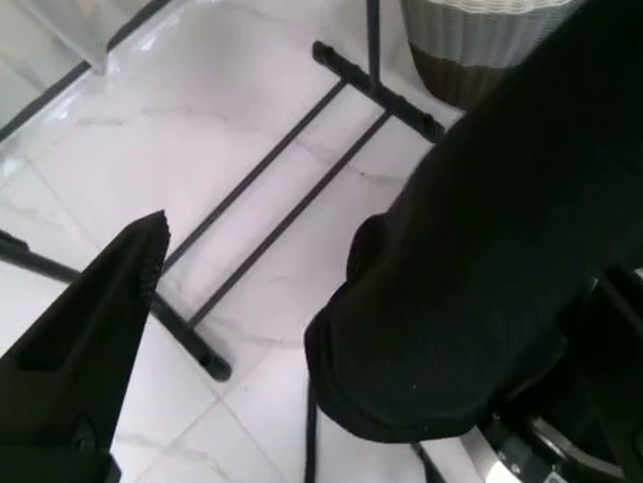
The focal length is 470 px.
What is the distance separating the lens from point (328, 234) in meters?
1.059

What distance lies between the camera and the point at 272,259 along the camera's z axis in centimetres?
105.5

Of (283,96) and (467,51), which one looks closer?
(467,51)

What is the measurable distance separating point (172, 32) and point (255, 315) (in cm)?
84.3

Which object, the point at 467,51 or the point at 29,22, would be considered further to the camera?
the point at 29,22

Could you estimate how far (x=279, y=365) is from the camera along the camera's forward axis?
0.982m

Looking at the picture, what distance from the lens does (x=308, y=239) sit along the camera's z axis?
3.480ft

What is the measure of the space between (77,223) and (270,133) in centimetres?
53.0

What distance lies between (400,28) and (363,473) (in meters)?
1.045

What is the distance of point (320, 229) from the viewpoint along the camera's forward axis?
106.5cm

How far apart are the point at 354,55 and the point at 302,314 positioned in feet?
2.206

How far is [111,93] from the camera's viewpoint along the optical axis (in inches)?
49.01

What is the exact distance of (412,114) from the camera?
1104 mm

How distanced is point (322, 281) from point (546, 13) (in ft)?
2.148

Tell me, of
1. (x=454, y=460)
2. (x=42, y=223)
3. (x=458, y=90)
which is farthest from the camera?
(x=42, y=223)

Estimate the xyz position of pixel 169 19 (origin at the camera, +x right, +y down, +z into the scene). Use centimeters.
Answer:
(-42.9, -63.0, 130.0)

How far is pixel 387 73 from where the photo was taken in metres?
1.170

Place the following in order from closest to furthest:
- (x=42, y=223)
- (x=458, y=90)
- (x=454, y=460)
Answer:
1. (x=454, y=460)
2. (x=458, y=90)
3. (x=42, y=223)

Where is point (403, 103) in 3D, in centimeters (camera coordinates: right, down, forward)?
(19.7, -32.8, 111.2)

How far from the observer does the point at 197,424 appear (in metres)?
0.962

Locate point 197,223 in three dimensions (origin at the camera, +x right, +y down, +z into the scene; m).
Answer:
(-0.294, -0.042, 1.101)

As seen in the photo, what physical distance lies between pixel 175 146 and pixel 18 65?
1.495ft

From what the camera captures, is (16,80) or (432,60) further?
(16,80)
